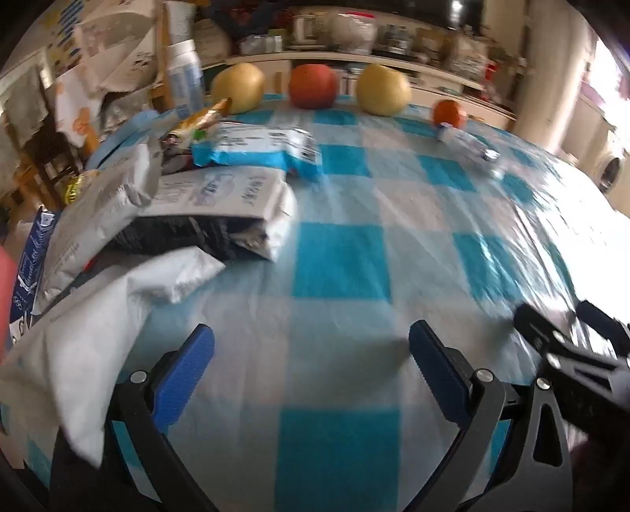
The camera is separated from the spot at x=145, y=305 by 11.4 centimeters.
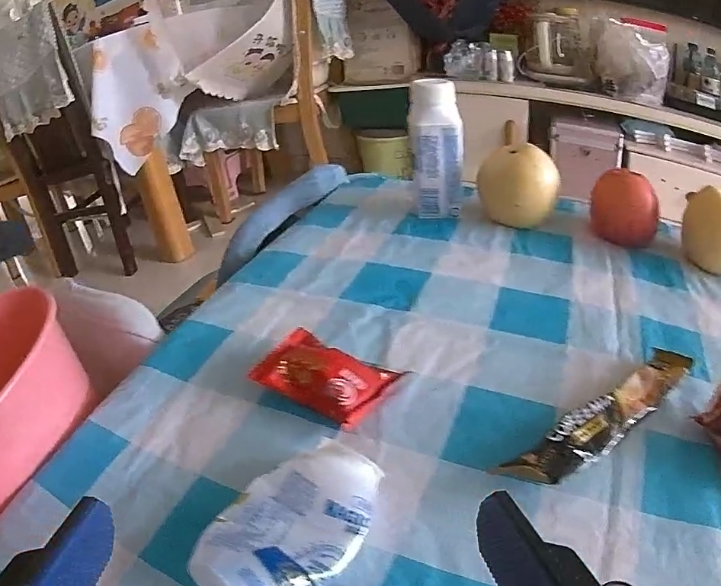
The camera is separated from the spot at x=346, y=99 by 153.7 centimeters.
